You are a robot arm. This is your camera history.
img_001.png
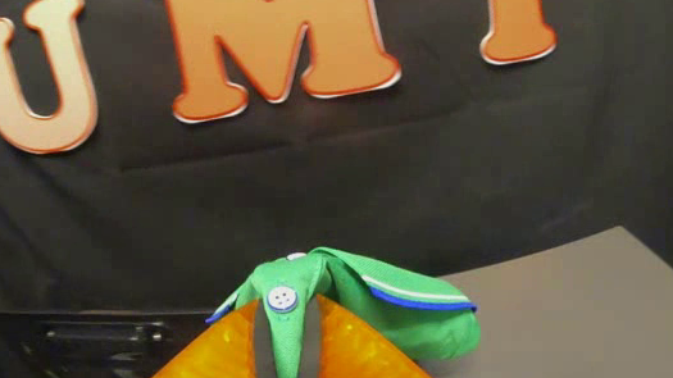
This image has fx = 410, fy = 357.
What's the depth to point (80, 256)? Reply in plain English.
The camera is 78.2 cm from point (80, 256).

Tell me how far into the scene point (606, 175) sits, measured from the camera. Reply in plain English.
That's 83.2 cm.

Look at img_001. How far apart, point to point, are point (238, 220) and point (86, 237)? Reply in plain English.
Best guess: 34.6 cm.

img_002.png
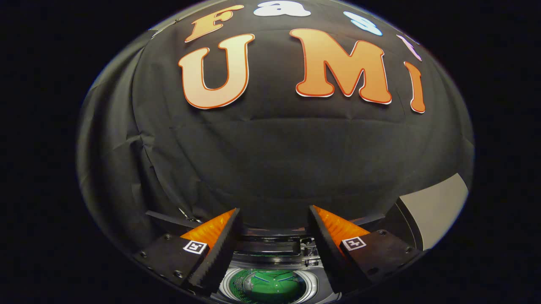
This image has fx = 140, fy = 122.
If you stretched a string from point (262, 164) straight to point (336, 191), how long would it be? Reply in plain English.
35.7 cm or so.

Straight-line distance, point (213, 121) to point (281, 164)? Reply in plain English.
It comes to 32.3 cm.

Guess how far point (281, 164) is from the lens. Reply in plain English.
The camera is 51.9 cm from point (281, 164).

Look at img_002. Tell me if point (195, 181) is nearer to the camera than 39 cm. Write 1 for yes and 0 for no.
0

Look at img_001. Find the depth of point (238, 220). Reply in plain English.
Around 77.5 cm.

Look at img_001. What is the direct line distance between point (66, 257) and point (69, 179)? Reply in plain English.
~23.6 cm

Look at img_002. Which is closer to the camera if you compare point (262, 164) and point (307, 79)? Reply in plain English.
Going with point (307, 79).

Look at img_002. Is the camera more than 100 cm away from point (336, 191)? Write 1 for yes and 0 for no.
0

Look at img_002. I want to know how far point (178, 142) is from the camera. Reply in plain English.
About 50.9 cm from the camera.

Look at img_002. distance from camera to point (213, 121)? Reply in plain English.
Roughly 46.7 cm.

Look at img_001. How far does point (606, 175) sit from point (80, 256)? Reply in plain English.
Approximately 121.9 cm.

